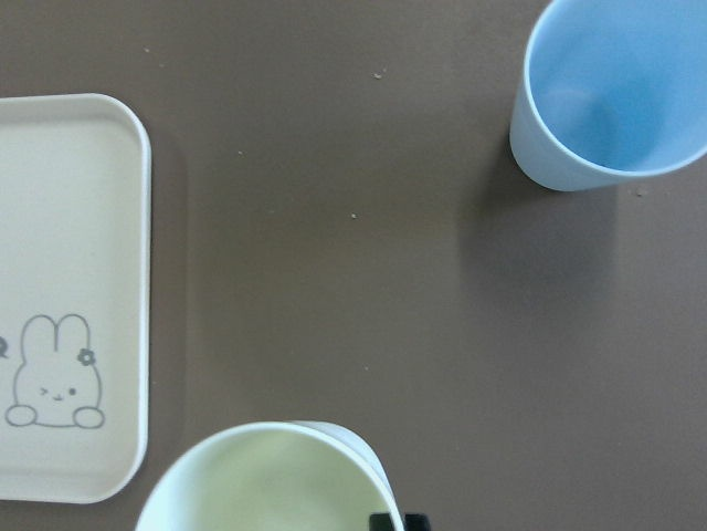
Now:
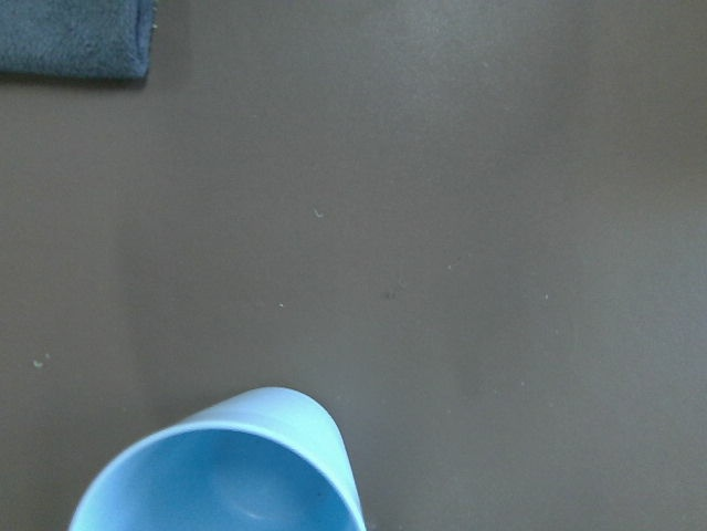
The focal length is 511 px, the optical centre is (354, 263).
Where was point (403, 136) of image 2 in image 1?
out of view
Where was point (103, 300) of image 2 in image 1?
[428, 29]
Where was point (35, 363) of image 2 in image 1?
[376, 77]
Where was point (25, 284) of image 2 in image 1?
[368, 20]
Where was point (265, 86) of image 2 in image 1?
out of view
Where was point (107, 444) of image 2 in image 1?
[432, 135]
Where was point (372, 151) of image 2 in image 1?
out of view
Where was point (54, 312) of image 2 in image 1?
[390, 39]
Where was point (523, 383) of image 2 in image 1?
out of view
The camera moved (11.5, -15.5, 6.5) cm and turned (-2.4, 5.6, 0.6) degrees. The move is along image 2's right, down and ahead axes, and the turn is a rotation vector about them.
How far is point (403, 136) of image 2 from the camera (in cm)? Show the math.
Same point in image 1: out of view, so can't triangulate
Depth: about 21.1 cm
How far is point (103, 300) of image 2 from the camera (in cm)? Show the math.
Same point in image 1: (428, 29)
Lens distortion: small
Without the rotation = (428, 29) rotated by (2.4, -5.6, -0.6) degrees = (376, 4)
Disparity in y = 4 - 300 = -296 px
Pixels from centre = 4 - 263 = -259 px
Depth = (focal length * move down - pixels from centre * move ahead) / disparity = (511 * (-15.5) - (-259) * 6.5) / (-296) = (-7920.5 - (-1683.5)) / (-296) = -6237 / (-296) = 21.1 cm
